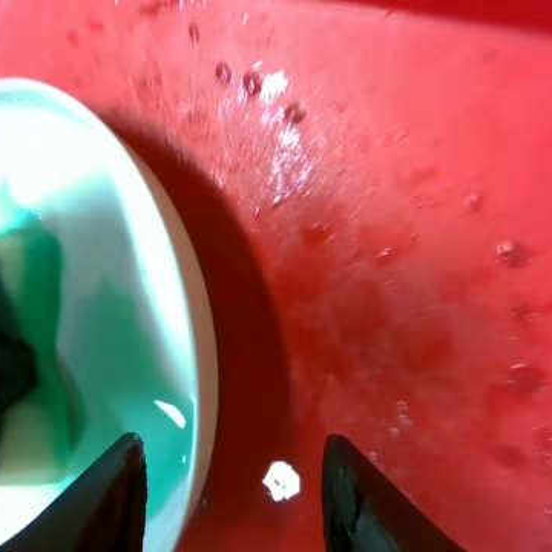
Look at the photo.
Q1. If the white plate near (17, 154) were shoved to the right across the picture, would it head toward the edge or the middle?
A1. The middle

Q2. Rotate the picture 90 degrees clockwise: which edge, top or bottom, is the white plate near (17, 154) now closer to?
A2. Top

